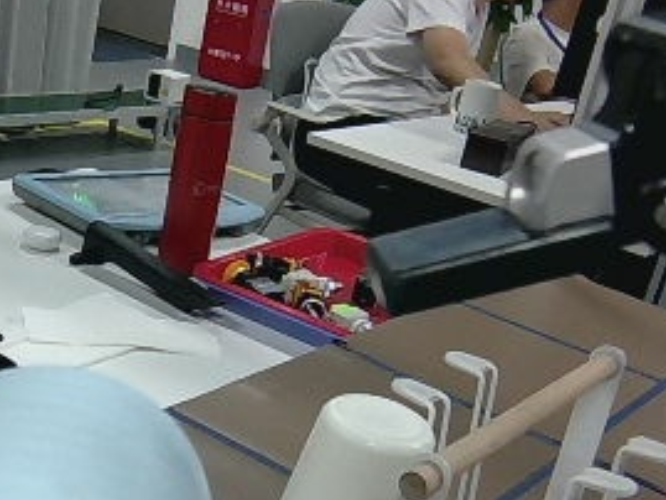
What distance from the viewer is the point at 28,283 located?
1.254 meters

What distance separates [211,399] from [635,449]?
38.1cm

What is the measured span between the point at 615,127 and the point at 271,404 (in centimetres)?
75.4

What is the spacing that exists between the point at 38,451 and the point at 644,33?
0.112 meters

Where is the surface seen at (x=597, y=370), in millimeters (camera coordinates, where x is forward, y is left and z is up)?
(653, -144, -67)

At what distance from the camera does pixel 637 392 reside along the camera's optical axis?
1.129 metres

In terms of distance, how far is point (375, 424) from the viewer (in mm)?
559

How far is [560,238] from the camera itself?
0.194m

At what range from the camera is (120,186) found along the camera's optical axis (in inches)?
61.48

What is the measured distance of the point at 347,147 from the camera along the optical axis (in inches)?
89.22

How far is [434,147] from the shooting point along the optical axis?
236.4 cm

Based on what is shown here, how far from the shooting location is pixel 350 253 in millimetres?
1533

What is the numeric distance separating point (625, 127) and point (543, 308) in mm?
1142

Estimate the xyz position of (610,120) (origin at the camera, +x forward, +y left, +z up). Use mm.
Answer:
(194, -44, 20)

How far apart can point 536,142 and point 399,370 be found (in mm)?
868

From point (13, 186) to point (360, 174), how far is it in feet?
3.205

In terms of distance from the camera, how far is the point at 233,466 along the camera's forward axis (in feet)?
2.676

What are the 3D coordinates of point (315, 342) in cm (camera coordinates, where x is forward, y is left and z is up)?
(124.8, 1.9, -10.0)
